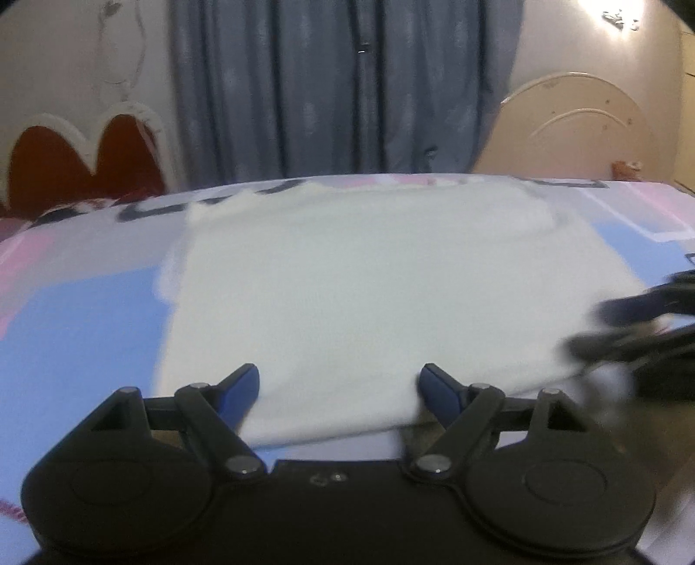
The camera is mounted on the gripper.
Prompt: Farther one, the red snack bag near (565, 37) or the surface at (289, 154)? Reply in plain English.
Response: I don't see a red snack bag.

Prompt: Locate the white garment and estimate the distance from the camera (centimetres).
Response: (382, 296), 19.2 cm

